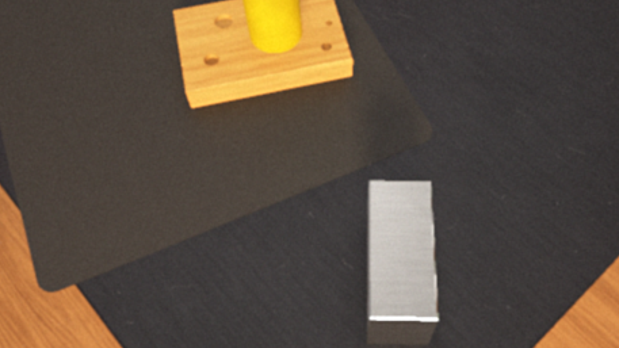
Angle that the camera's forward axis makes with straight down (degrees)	29
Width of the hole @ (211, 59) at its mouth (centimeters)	1.1
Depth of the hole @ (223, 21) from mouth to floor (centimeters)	0.4
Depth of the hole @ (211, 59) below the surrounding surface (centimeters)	0.5
